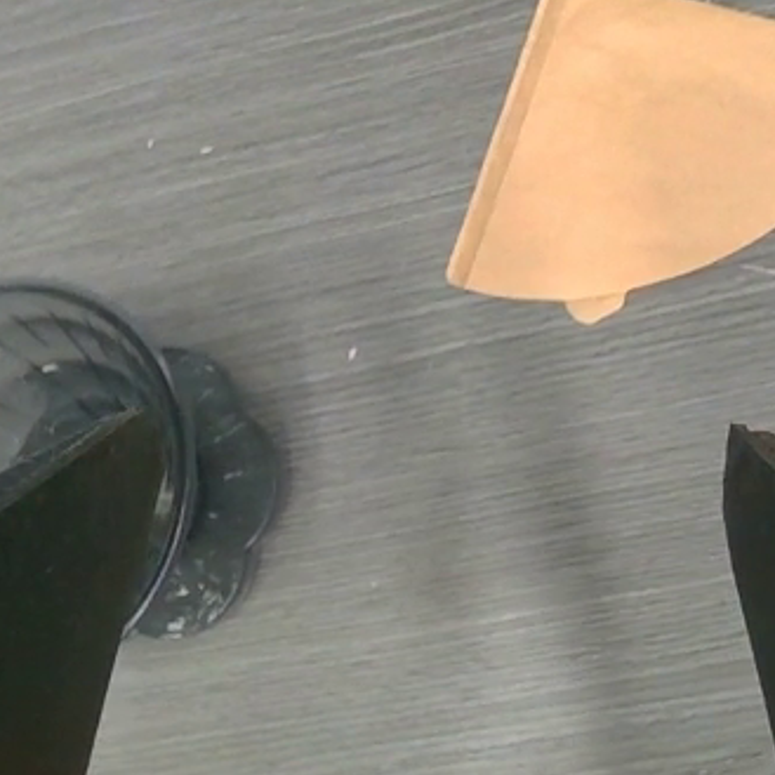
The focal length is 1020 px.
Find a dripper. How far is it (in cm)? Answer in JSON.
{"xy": [5, 411], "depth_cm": 29.7}
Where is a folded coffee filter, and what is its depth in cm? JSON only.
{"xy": [665, 140], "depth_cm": 32.4}
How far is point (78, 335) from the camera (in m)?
0.28
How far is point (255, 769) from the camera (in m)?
0.31
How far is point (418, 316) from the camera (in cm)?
33.0
